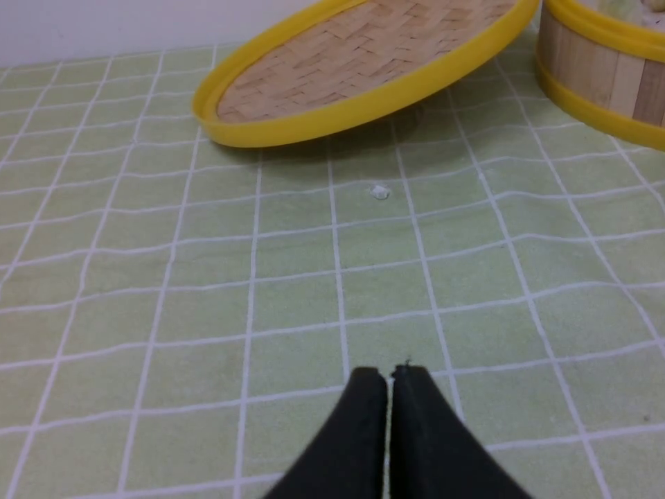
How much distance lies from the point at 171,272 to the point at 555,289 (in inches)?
8.26

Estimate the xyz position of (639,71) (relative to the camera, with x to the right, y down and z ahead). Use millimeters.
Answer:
(190, -111, 379)

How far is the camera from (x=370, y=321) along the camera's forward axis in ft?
1.03

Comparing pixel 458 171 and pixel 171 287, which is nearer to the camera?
pixel 171 287

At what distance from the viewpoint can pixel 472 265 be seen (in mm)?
334

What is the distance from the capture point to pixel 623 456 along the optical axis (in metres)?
0.24

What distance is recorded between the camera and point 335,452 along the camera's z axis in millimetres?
84

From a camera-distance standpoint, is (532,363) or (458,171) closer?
(532,363)

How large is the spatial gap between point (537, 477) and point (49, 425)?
21.3 centimetres

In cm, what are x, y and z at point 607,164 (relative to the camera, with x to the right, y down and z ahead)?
(17.5, -5.4, 39.0)

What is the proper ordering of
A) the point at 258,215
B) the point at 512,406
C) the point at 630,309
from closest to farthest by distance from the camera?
the point at 512,406
the point at 630,309
the point at 258,215

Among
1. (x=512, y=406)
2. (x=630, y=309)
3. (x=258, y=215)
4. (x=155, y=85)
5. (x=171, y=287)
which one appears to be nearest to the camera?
(x=512, y=406)

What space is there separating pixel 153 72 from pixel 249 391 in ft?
1.22

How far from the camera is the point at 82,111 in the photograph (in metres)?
0.52

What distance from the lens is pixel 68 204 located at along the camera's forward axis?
1.387 feet

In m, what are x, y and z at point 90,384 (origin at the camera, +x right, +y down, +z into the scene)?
(-0.114, 0.064, 0.305)

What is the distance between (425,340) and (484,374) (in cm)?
3.3

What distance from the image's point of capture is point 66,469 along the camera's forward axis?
0.27 metres

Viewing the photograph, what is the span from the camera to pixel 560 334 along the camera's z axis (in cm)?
29.2

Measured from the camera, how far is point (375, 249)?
35.6cm

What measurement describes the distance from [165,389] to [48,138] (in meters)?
0.28

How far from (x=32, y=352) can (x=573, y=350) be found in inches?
10.44
